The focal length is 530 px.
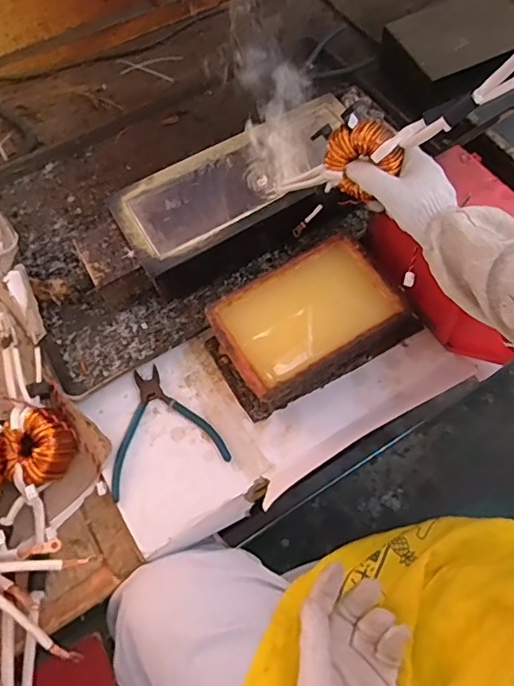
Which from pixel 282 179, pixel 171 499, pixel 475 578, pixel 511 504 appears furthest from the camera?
pixel 511 504

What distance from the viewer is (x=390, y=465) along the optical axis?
1.295 metres

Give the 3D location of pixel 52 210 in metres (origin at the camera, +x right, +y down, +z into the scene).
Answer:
(-0.289, -0.191, 0.762)

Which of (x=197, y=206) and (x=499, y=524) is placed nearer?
(x=499, y=524)

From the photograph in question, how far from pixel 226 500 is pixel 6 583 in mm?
216

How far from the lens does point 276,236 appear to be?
0.669 metres

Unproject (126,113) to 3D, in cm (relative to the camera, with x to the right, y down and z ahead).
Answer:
(-20.5, -36.3, 82.3)

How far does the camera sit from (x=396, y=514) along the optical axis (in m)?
1.242

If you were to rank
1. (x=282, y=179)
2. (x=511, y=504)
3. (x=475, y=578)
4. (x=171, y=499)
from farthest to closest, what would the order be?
(x=511, y=504) → (x=282, y=179) → (x=171, y=499) → (x=475, y=578)

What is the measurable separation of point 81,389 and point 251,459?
216 mm

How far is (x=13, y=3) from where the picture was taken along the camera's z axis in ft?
2.714

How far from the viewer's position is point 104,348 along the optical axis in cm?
66.3

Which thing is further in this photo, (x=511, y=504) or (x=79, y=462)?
(x=511, y=504)

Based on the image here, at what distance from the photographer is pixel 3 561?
0.546 metres

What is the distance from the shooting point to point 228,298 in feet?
1.989

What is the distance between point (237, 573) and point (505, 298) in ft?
1.205

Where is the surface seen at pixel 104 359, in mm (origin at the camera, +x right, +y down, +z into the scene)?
(-182, 18, 657)

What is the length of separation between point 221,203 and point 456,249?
29.4cm

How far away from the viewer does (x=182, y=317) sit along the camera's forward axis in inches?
26.27

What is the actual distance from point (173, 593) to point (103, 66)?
2.723 ft

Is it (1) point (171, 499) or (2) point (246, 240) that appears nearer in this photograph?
(1) point (171, 499)

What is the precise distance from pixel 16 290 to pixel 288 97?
41.5 cm

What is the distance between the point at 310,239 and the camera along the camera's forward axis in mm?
706
